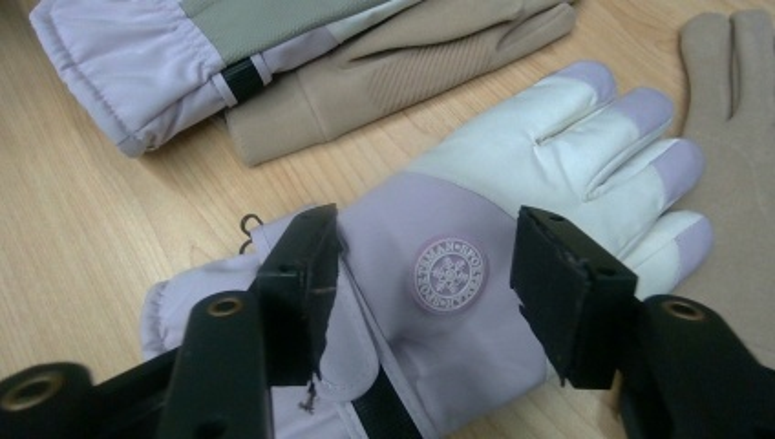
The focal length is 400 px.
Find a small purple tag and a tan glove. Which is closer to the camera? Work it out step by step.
Small purple tag: at (450, 266), depth ≈ 14.5 cm
Tan glove: at (728, 50), depth ≈ 22.2 cm
Compare the depths: 14.5 < 22.2
Answer: small purple tag
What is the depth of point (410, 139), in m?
0.211
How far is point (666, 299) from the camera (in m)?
0.068
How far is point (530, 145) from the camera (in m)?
0.161
